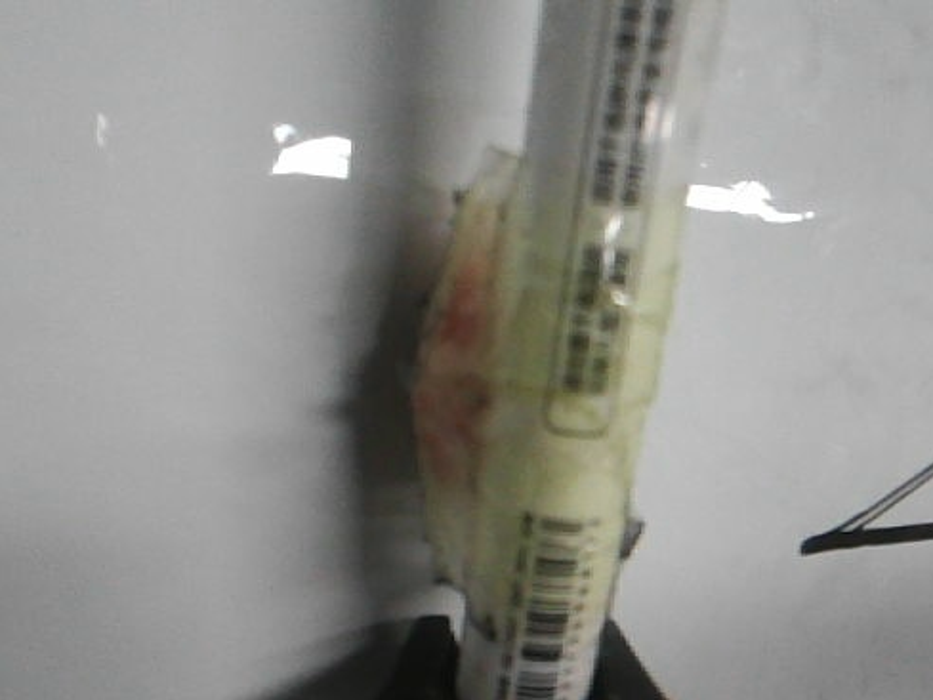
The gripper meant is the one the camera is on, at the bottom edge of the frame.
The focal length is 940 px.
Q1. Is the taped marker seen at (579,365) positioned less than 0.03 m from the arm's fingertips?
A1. no

